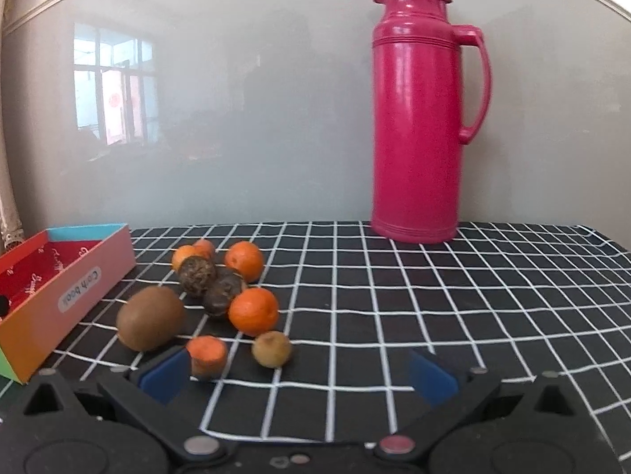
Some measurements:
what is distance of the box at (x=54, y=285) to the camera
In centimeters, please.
24.6 cm
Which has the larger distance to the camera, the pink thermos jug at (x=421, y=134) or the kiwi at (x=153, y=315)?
the pink thermos jug
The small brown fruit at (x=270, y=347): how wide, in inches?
1.1 in
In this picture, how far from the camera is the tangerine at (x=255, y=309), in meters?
0.255 m
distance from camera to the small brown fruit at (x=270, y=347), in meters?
0.227 m
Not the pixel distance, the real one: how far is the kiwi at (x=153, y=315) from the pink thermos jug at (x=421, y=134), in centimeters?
37.1 cm
